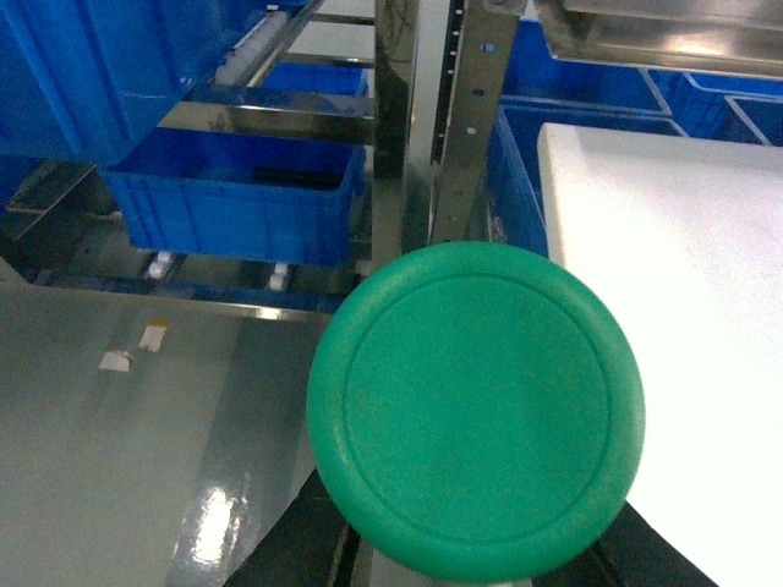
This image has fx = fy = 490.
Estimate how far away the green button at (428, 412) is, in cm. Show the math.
Real size ≈ 4.5 cm
Endpoints: (307, 412), (644, 412)
Size in pixels = 644 - 307 = 337 px
Distance = focal length · real size / size in pixels = 490 · 4.5 / 337 = 6.5 cm
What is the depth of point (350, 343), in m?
0.066
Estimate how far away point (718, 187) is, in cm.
44.1
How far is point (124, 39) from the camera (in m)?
0.377
